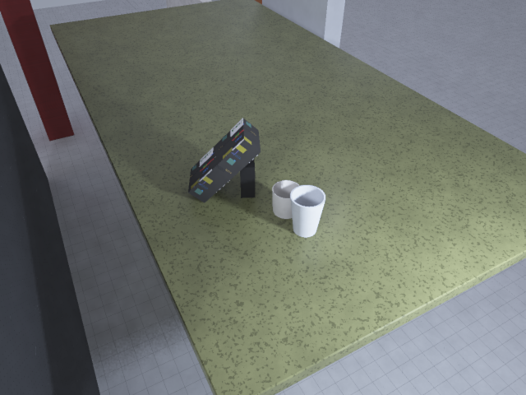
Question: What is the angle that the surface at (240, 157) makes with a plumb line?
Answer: About 0 degrees

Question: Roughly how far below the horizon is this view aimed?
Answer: About 40 degrees

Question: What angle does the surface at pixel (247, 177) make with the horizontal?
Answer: About 90 degrees

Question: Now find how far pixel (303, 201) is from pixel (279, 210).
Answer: About 5 cm

